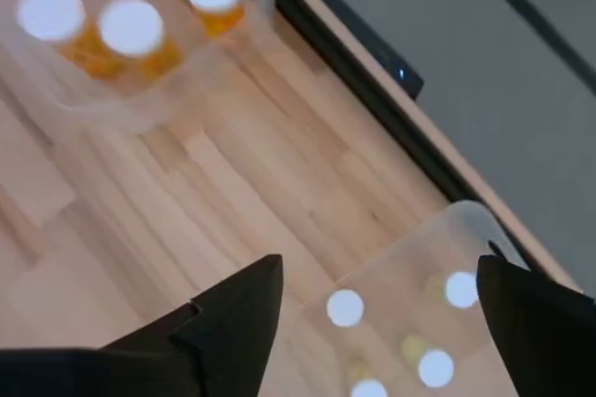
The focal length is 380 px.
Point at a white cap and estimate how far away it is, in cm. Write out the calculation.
Position in the image: (132, 24)
Edge pixels: (98, 27), (162, 27)
Apparent size = 162 - 98 = 64 px
True size ~ 4.7 cm
Distance from the camera = focal length * true size / apparent size = 380 * 4.7 / 64 = 27.9 cm
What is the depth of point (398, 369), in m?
0.332
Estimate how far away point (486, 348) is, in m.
0.342
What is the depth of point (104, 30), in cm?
28.1
